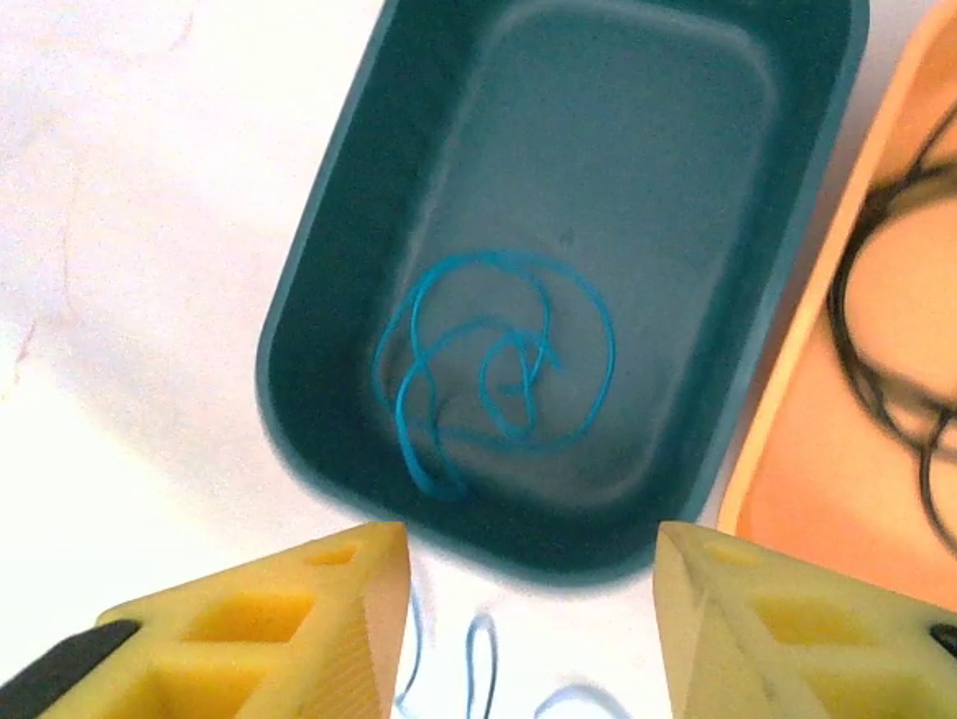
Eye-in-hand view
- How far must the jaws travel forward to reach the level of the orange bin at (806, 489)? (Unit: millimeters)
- ~125 mm
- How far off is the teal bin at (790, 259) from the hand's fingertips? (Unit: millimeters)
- ~144 mm
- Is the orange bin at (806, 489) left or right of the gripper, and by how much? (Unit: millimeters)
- 107 mm to the right
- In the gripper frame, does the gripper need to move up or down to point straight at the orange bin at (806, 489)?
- down
